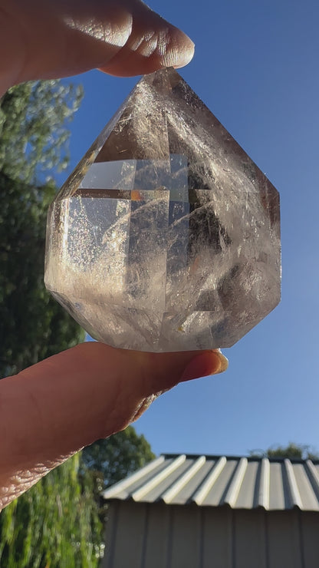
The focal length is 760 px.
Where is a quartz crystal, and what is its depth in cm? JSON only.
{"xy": [165, 228], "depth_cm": 19.4}
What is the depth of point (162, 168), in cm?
20.0
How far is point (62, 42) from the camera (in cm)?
21.2
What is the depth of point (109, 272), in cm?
19.5
